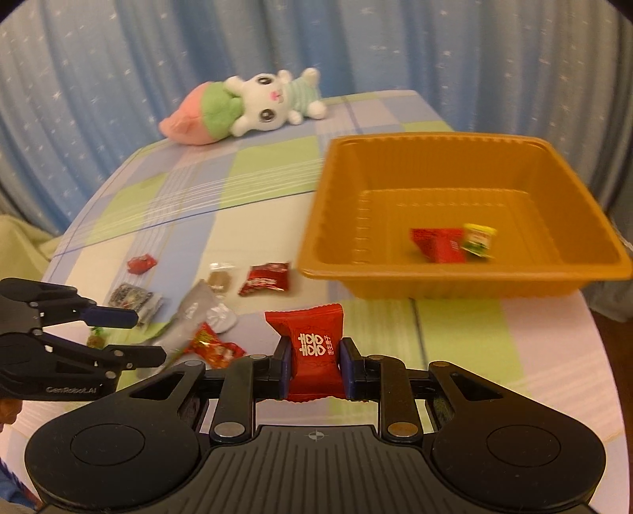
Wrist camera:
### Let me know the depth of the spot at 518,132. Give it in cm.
64.1 centimetres

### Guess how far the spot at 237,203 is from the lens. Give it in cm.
38.1 centimetres

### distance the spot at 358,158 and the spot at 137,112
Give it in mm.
758 millimetres

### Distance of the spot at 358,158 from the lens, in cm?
32.0 centimetres

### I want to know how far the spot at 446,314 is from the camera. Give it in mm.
220 millimetres

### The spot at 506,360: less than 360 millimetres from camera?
yes

